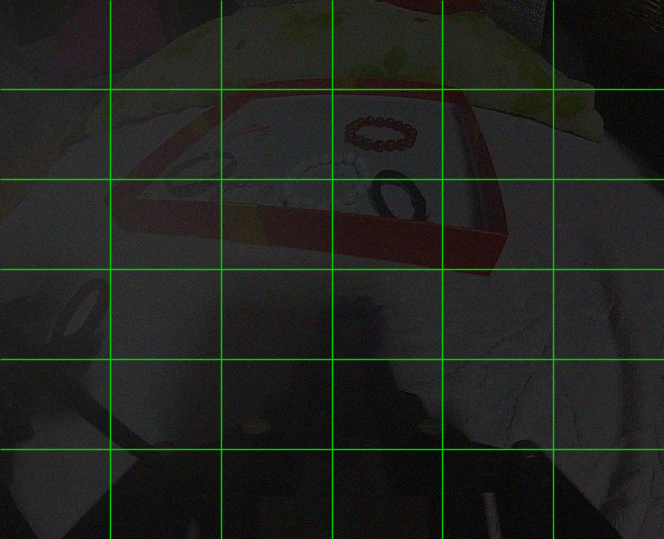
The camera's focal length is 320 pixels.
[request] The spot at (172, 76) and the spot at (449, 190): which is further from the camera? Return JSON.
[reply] {"value": "spot at (172, 76)"}
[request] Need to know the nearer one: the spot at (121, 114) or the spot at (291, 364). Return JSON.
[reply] {"value": "spot at (291, 364)"}
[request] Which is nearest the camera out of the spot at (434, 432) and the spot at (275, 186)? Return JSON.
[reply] {"value": "spot at (434, 432)"}
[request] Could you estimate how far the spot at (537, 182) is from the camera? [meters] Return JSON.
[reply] {"value_m": 0.227}
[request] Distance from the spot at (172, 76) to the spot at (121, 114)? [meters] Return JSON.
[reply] {"value_m": 0.132}
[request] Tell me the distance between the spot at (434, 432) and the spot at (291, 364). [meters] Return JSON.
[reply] {"value_m": 0.074}
